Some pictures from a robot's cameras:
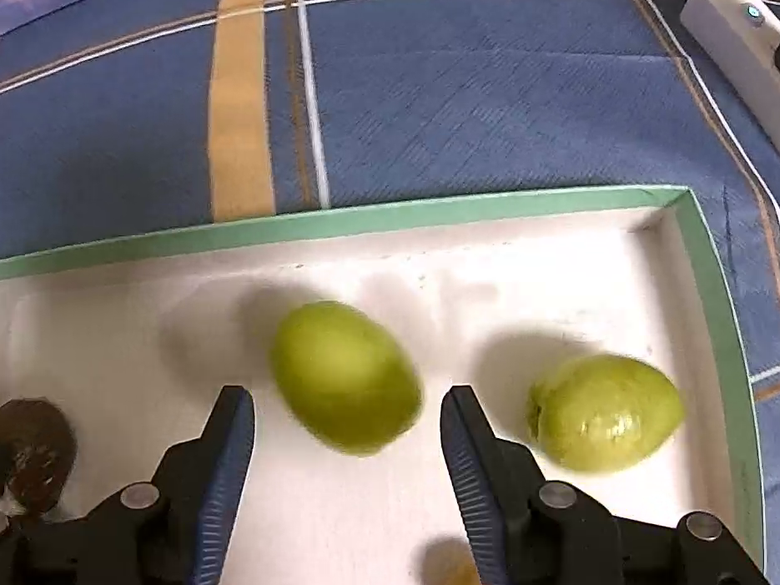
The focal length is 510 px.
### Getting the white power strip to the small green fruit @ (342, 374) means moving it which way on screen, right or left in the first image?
left

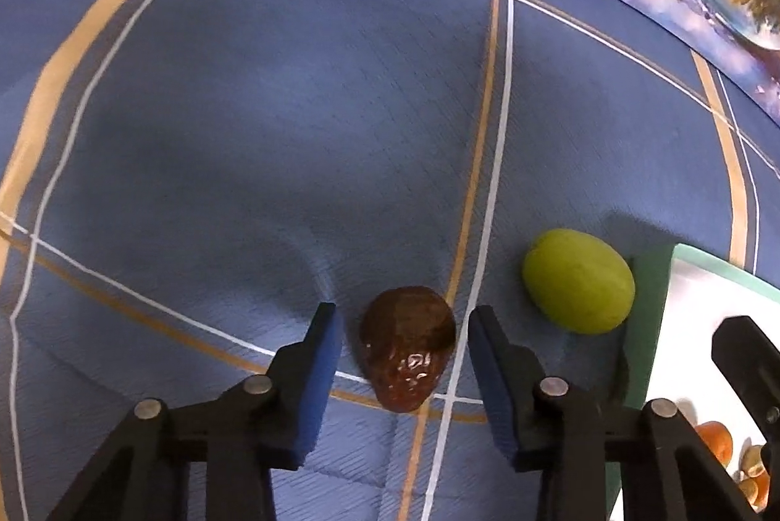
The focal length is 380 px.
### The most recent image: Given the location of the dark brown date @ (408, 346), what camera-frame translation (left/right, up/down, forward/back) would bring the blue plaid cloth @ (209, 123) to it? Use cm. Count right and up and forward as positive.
[+8.3, -7.8, -3.3]

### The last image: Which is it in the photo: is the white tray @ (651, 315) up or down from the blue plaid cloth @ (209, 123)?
down

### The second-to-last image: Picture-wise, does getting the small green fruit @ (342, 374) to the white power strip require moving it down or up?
up

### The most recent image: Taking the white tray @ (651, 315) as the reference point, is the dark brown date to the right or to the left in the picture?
left

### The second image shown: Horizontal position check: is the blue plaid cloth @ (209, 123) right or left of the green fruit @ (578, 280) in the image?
left

